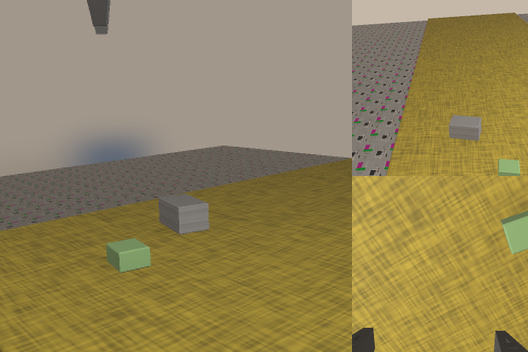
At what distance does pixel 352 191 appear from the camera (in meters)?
0.38

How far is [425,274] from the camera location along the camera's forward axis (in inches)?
16.30

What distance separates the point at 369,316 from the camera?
0.44 meters

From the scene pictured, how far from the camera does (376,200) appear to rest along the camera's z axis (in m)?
0.38
